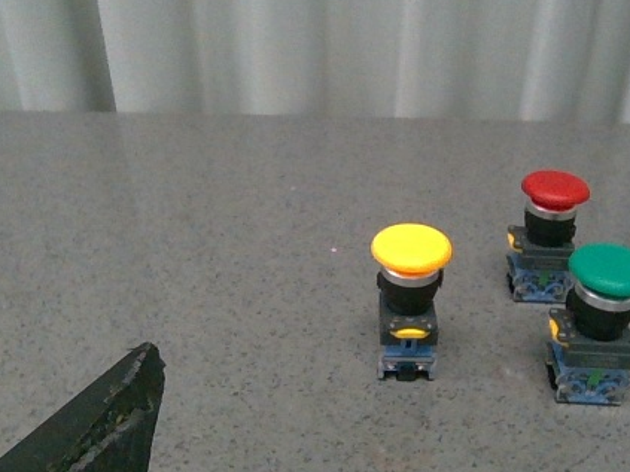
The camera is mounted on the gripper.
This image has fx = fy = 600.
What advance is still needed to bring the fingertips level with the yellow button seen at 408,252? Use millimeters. 165 millimeters
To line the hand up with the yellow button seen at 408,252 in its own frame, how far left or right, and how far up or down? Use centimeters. Right by 2.1 centimeters / down by 8.4 centimeters
